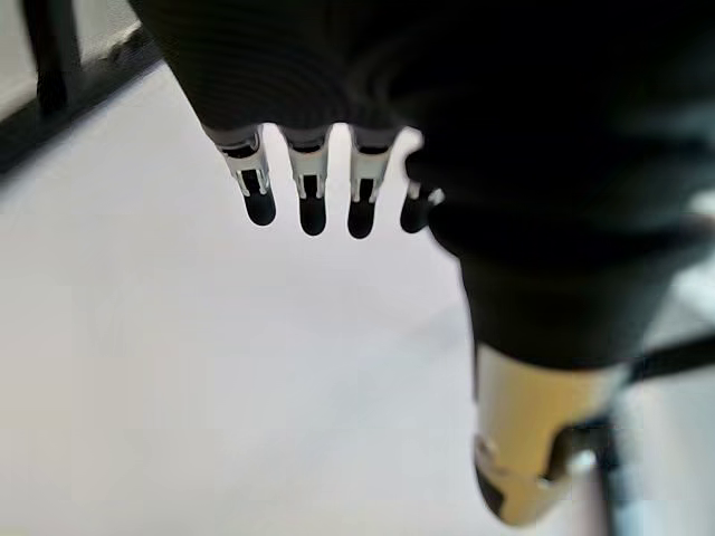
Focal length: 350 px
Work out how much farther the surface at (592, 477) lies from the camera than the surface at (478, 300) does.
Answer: 0.236m
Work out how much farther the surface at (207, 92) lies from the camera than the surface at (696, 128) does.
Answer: 0.031m
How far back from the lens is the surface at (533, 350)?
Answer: 0.063m
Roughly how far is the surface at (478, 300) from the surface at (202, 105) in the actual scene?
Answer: 0.071m
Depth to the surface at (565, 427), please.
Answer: 0.081m
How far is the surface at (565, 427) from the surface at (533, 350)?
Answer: 0.032m
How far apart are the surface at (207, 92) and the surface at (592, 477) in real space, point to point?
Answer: 0.384m
